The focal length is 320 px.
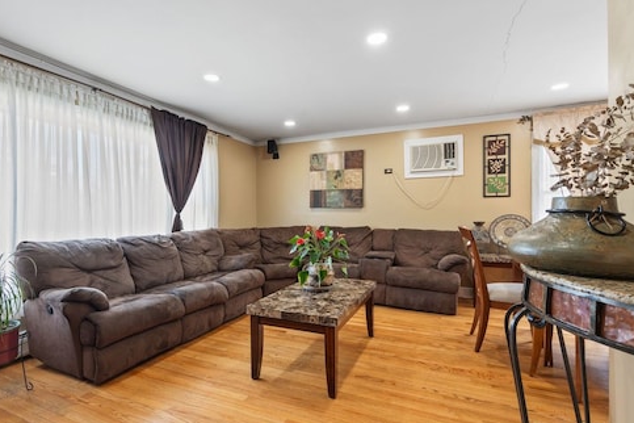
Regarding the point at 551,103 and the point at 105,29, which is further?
the point at 551,103

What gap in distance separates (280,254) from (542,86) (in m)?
3.69

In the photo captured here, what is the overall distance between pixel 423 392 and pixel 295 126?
376 centimetres

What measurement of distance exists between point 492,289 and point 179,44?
321 centimetres

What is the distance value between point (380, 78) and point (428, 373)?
8.47 feet

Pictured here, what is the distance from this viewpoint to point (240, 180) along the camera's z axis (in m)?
5.29

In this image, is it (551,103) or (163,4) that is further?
(551,103)

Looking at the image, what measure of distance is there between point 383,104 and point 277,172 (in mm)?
2287

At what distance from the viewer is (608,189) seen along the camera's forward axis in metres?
1.09

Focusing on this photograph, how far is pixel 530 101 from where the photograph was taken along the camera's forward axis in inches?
156

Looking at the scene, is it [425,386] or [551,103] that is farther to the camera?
[551,103]

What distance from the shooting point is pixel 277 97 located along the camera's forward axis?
11.7 ft

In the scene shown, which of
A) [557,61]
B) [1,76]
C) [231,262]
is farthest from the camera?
[231,262]

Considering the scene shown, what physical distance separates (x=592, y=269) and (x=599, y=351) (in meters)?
2.63

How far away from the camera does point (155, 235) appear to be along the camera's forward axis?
3.32 meters

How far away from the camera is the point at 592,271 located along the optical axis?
0.89 m

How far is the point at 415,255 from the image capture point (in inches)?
173

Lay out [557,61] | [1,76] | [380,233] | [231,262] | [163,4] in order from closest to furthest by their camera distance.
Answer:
[163,4] < [1,76] < [557,61] < [231,262] < [380,233]

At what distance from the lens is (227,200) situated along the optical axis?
16.3 feet

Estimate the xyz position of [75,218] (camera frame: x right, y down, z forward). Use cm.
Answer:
(-225, 7, 273)

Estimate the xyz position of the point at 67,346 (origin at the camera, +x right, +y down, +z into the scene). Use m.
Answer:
(-1.71, 0.92, 1.99)

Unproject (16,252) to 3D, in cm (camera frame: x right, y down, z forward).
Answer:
(-224, 31, 214)

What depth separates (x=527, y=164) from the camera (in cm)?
432
